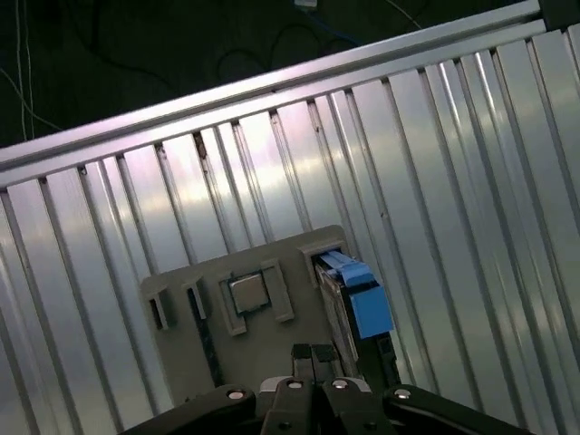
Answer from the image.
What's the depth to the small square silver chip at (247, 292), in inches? 13.6
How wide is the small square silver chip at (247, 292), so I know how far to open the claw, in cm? 3.2
